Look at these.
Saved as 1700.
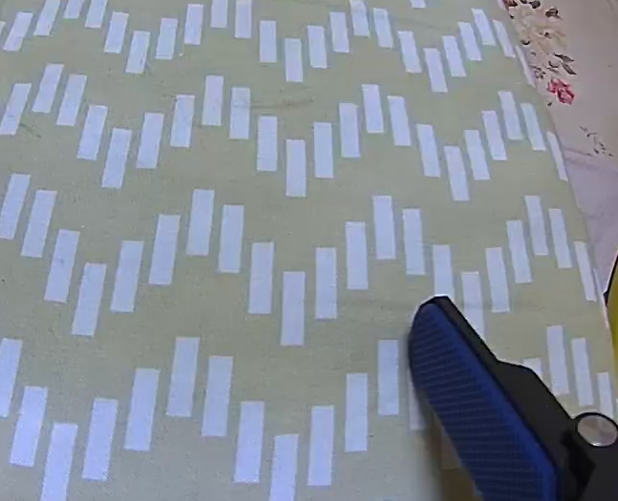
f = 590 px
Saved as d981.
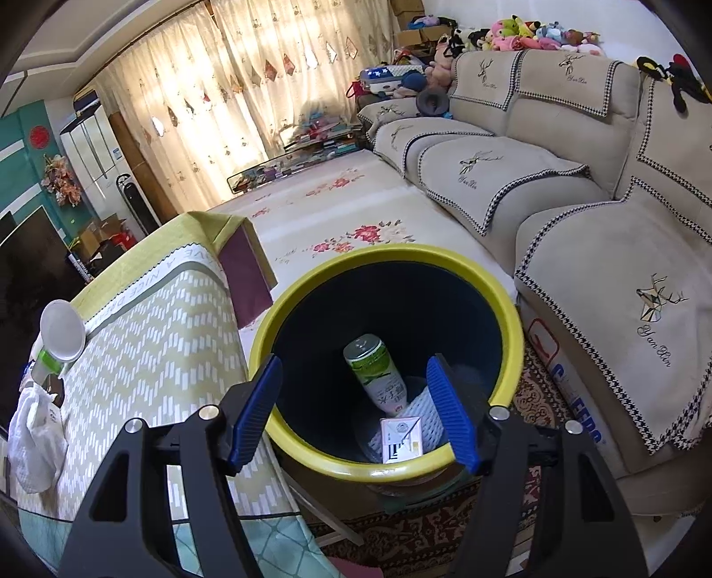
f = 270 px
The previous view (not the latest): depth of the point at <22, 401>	10.1cm
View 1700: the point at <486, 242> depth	13.8cm
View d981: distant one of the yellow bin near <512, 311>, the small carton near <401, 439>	the small carton
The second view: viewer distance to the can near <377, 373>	32.4cm
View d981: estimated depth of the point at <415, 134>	126.4cm
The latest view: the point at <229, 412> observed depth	7.5cm
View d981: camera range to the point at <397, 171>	164.6cm
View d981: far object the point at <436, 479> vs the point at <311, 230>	the point at <311, 230>
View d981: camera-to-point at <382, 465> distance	14.5cm
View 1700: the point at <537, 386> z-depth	9.2cm
